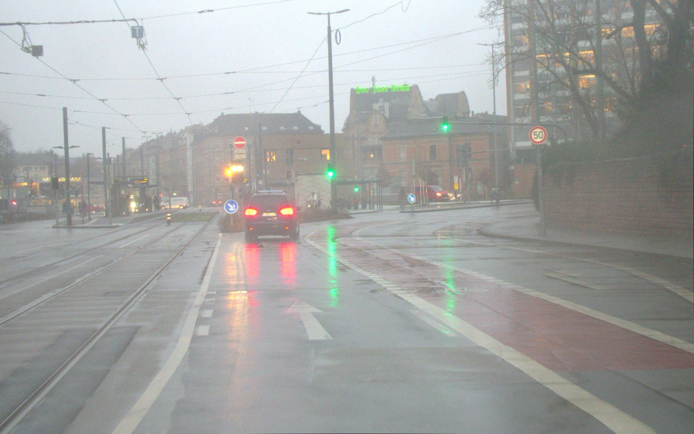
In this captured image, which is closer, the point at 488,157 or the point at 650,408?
the point at 650,408

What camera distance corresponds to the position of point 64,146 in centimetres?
3148

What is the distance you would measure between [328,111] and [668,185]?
22.0 meters

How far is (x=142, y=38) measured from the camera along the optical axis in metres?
31.6

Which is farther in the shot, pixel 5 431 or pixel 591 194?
pixel 591 194

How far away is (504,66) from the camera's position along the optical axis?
40.9 m

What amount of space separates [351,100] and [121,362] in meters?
48.5

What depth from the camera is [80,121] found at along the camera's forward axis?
3150 cm

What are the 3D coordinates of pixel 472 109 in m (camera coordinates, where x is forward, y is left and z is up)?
(41.18, -4.24, 3.39)

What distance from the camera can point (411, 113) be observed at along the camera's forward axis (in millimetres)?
41253

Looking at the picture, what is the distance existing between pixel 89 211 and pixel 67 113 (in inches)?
100

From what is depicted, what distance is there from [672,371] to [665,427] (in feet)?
8.58

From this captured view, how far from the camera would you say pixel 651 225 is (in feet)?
125

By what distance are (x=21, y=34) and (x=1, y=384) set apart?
72.8 feet

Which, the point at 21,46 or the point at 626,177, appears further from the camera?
the point at 626,177

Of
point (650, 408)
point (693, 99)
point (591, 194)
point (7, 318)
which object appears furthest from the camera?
point (591, 194)

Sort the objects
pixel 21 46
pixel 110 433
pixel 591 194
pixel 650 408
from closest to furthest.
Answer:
pixel 110 433
pixel 650 408
pixel 21 46
pixel 591 194

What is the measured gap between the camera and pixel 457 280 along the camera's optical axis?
4132 cm

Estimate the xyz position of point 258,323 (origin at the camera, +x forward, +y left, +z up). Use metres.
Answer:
(59.50, 4.14, -5.31)

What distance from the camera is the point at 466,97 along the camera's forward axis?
41.2 m

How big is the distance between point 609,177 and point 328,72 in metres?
20.4

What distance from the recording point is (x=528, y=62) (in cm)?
4082

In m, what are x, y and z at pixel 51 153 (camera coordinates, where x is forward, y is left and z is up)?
(31.47, 7.44, 1.48)
